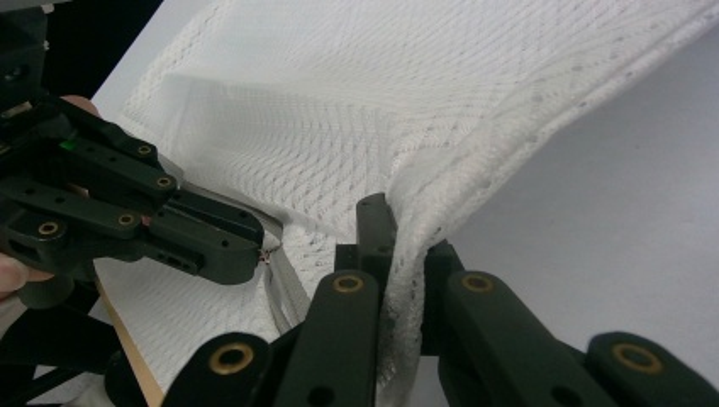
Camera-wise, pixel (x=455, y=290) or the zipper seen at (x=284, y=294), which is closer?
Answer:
pixel (x=455, y=290)
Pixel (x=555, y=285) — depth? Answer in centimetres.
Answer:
11.5
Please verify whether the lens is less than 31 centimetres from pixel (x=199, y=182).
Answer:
yes
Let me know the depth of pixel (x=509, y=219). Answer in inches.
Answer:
5.1
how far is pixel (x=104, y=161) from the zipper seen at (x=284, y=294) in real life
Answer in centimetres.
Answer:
9.0
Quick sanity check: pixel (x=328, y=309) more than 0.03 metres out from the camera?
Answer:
yes
